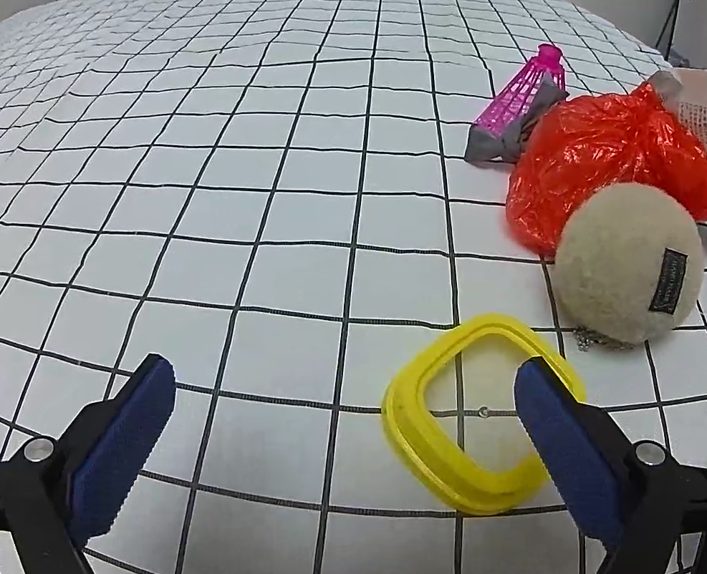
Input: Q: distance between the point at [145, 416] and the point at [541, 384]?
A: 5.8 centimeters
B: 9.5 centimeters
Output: B
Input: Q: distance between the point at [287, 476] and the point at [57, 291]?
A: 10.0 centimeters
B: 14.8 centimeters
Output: B
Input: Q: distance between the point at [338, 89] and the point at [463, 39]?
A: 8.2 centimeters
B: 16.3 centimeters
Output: B
